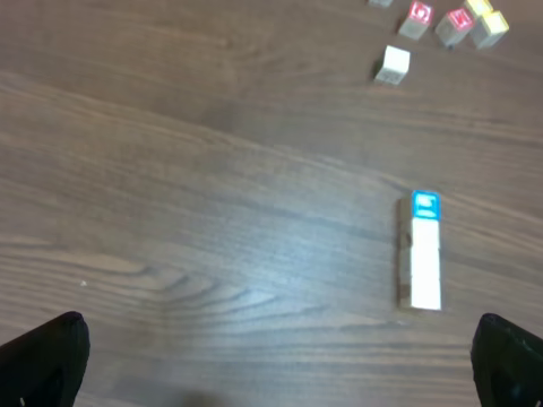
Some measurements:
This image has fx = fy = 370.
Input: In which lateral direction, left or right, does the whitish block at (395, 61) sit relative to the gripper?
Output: right
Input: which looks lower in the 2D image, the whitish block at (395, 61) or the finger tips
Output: the finger tips
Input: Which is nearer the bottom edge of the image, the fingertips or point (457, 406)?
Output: point (457, 406)
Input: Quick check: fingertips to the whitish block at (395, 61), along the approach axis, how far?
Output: 395 mm
